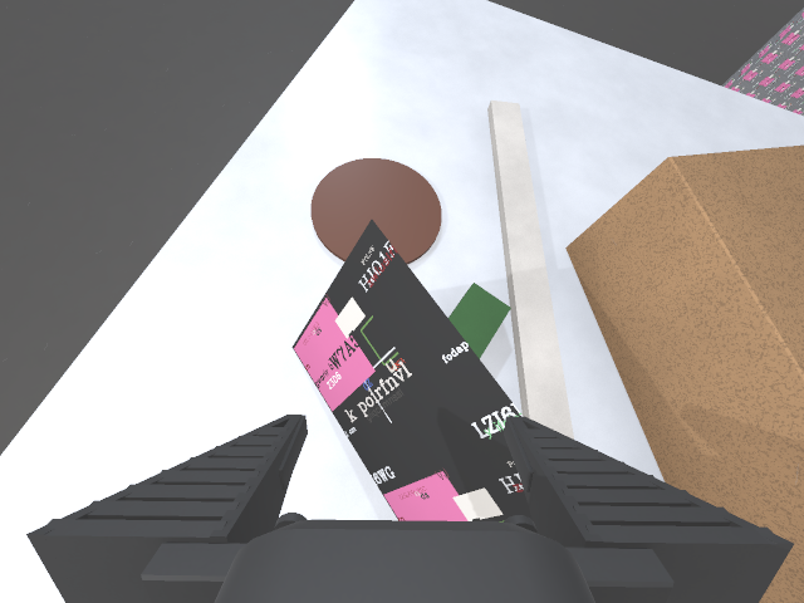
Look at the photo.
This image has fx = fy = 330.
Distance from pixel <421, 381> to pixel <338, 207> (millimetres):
156 millimeters
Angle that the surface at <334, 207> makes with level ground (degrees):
0 deg
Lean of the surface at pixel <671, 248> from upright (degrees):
0 deg
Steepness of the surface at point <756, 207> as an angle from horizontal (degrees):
0 deg
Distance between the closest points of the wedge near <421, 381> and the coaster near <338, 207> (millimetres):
24 millimeters
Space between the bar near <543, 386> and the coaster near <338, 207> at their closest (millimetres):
48 millimeters
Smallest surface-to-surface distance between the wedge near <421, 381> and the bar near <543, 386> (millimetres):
24 millimeters
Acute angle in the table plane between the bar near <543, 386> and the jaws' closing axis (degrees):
90 deg
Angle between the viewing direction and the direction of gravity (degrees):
22 deg
